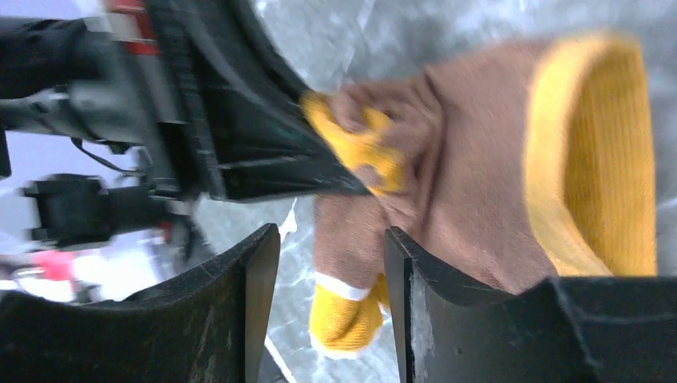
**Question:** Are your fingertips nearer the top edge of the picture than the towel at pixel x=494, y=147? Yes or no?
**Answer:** No.

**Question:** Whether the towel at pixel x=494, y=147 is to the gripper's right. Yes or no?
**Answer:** Yes.

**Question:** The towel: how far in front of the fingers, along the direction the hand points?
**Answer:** 2.8 centimeters.

